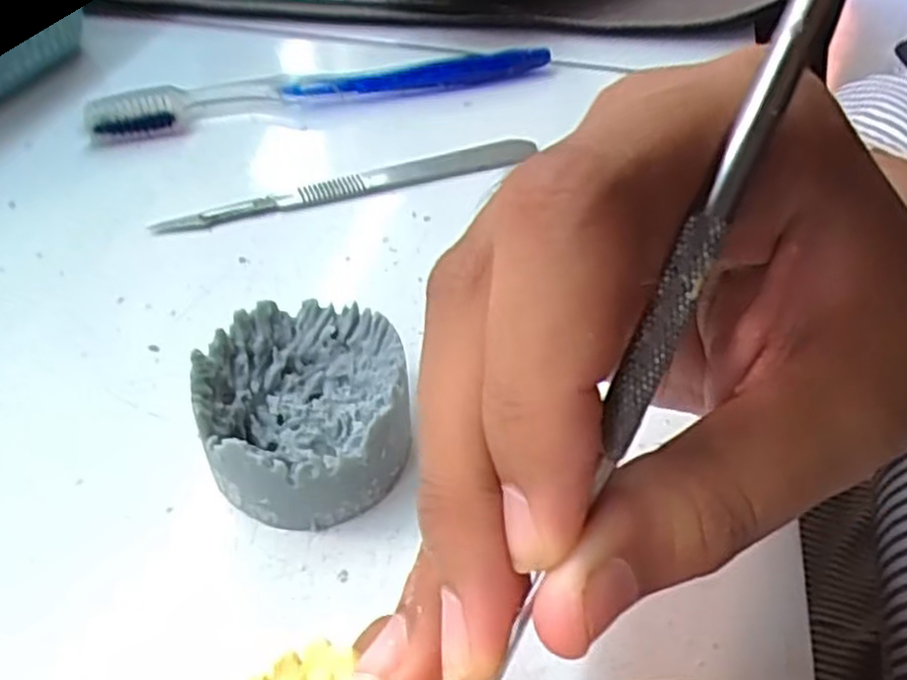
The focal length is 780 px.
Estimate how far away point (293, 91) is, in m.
0.311
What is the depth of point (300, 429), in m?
0.176
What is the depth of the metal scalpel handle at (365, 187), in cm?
27.8
